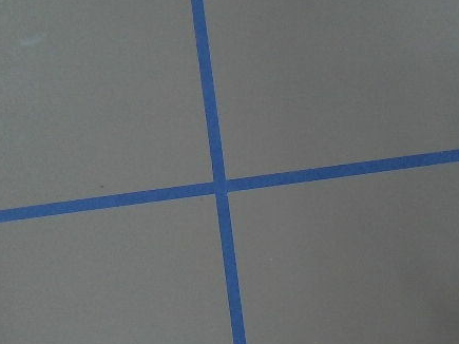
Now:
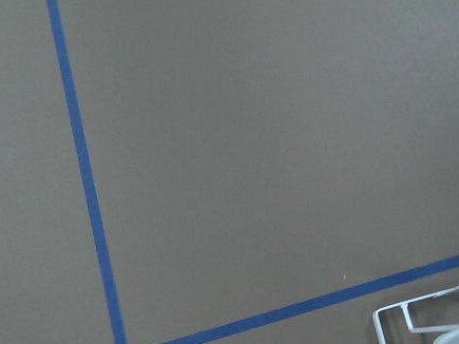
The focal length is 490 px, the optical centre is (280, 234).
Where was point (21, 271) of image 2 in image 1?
[121, 80]
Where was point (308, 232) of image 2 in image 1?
[431, 82]
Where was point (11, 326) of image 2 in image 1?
[108, 135]
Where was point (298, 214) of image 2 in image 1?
[422, 60]
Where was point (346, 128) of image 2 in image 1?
out of view
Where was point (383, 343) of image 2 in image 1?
out of view
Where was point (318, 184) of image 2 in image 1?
[450, 29]
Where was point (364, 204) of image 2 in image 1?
out of view
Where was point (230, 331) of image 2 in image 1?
[333, 174]
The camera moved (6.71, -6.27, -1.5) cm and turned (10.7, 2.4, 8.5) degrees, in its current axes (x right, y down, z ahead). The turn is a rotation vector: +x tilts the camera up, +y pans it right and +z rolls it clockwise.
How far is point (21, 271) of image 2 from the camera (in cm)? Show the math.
Same point in image 1: (121, 80)
Lens distortion: small
Without the rotation = (121, 80) rotated by (-10.7, -2.4, -8.5) degrees = (90, 200)
Parallax in y = 200 - 271 = -71 px
Pixels from centre = 200 - 234 = -34 px
Depth = (focal length * move down - pixels from centre * move ahead) / parallax = (490 * (-6.27) - (-34) * (-1.5)) / (-71) = (-3072.3 - 51) / (-71) = -3123.3 / (-71) = 44.0 cm
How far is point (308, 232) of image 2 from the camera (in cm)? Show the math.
Same point in image 1: (431, 82)
Lens distortion: small
Without the rotation = (431, 82) rotated by (-10.7, -2.4, -8.5) degrees = (387, 161)
Parallax in x = 387 - 308 = 79 px
Pixels from centre = 387 - 280 = 107 px
Depth = (focal length * move right - pixels from centre * move ahead) / parallax = (490 * 6.71 - 107 * (-1.5)) / 79 = (3287.9 - (-160.5)) / 79 = 3448.4 / 79 = 43.7 cm
